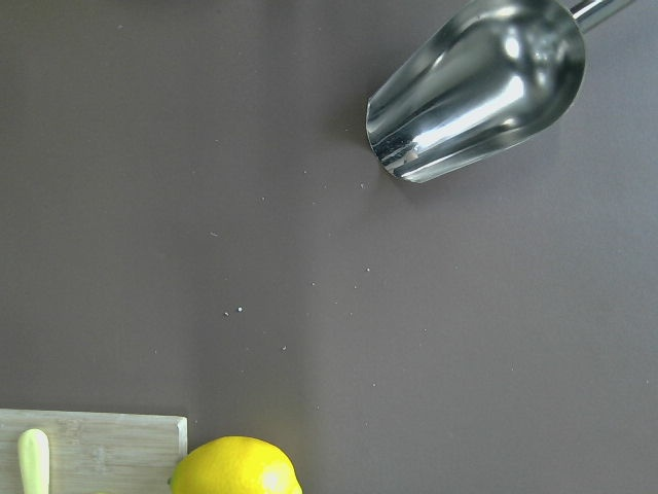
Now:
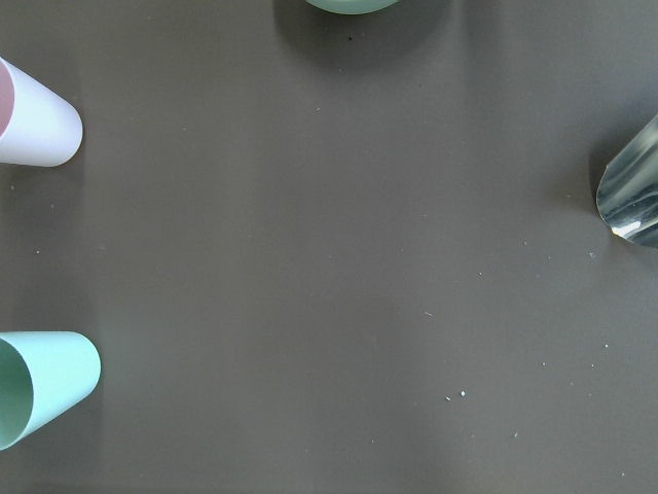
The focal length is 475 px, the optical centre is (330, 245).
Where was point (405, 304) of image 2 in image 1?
[193, 224]
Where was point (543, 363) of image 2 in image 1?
[313, 284]
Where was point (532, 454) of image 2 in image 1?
[297, 365]
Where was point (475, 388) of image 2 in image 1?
[251, 305]
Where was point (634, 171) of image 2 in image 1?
[394, 107]
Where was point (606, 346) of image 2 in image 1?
[368, 270]
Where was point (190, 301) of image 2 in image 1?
out of view
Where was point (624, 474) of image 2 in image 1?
[375, 385]
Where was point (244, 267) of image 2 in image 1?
[41, 181]
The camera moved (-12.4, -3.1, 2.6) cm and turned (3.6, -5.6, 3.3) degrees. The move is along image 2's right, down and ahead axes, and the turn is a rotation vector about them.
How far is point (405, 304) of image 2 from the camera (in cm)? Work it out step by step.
In image 1: (193, 224)
Lens distortion: small
Corrected for the turn = (193, 224) rotated by (-3.6, 5.6, -3.3) degrees = (242, 260)
Disparity in x = 242 - 405 = -163 px
Pixels from centre = 242 - 330 = -88 px
Depth = (focal length * move right - pixels from centre * move ahead) / disparity = (475 * (-12.4) - (-88) * 2.6) / (-163) = (-5890 - (-228.8)) / (-163) = -5661.2 / (-163) = 34.7 cm
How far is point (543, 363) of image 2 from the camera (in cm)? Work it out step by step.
In image 1: (313, 284)
Lens distortion: small
Corrected for the turn = (313, 284) rotated by (-3.6, 5.6, -3.3) degrees = (363, 314)
Disparity in x = 363 - 543 = -180 px
Pixels from centre = 363 - 330 = 33 px
Depth = (focal length * move right - pixels from centre * move ahead) / disparity = (475 * (-12.4) - 33 * 2.6) / (-180) = (-5890 - 85.8) / (-180) = -5975.8 / (-180) = 33.2 cm
